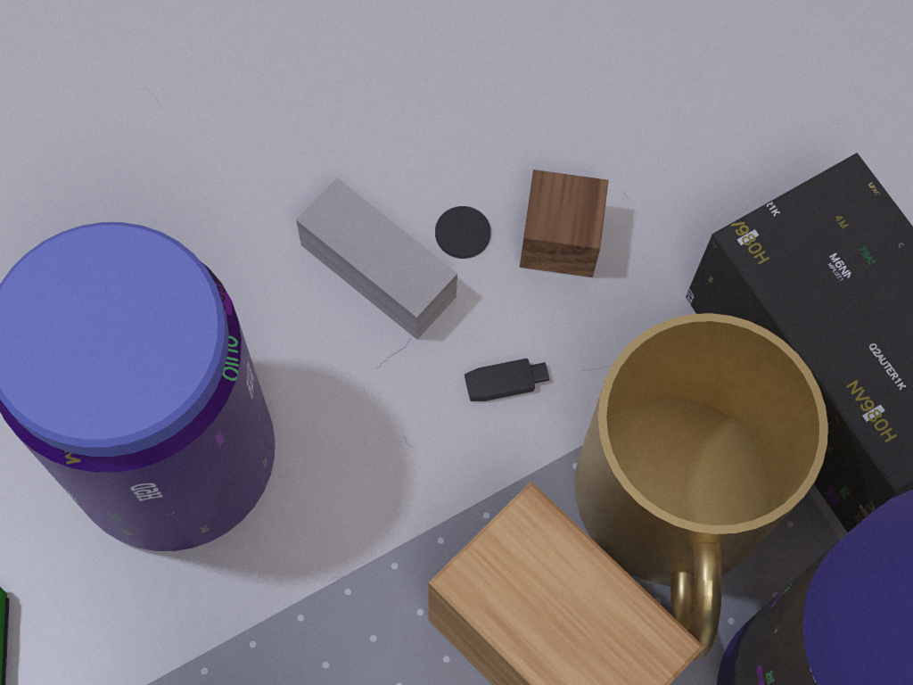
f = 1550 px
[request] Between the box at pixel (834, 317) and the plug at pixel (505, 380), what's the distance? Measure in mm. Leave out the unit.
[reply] 138
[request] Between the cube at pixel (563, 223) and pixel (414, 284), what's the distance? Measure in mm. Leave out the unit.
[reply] 67
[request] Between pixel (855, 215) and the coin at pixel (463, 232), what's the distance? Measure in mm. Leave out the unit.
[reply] 168
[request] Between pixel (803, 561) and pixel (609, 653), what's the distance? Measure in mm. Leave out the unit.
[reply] 131
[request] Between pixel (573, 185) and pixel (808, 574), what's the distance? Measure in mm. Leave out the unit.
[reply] 221
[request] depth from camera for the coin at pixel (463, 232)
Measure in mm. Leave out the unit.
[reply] 675
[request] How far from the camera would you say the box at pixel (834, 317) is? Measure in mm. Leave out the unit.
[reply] 592
